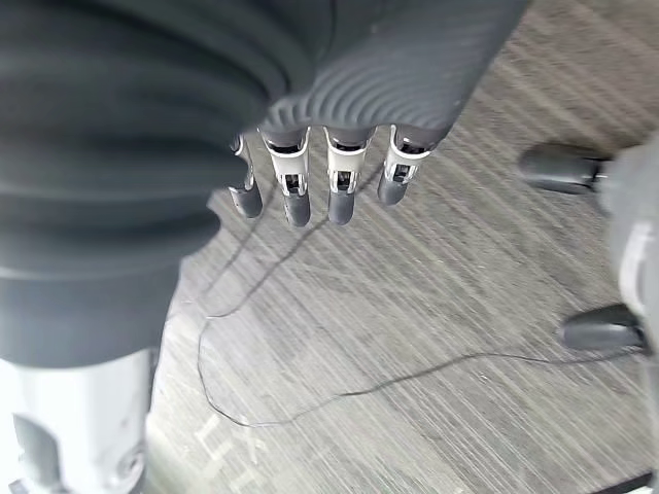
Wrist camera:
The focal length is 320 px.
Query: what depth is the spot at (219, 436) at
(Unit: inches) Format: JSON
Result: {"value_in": 56.1}
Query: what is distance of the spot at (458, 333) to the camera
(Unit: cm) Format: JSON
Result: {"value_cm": 71.7}
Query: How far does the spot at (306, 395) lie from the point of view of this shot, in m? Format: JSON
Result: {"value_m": 1.041}
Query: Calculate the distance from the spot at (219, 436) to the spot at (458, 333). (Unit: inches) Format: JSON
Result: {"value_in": 46.4}
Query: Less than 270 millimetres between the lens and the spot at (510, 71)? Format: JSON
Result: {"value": false}
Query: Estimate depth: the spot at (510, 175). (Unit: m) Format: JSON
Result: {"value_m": 0.596}
